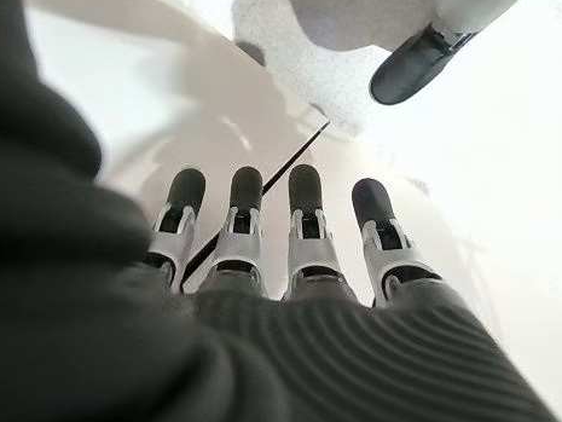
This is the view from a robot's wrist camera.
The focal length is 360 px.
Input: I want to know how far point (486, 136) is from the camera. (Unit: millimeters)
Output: 545 mm, roughly.
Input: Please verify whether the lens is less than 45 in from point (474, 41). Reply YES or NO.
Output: YES
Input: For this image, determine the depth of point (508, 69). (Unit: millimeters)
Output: 512 mm.
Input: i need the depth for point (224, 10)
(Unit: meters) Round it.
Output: I'd estimate 0.55 m.
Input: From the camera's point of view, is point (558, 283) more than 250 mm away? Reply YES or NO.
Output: YES
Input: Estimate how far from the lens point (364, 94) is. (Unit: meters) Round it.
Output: It's about 0.56 m away.
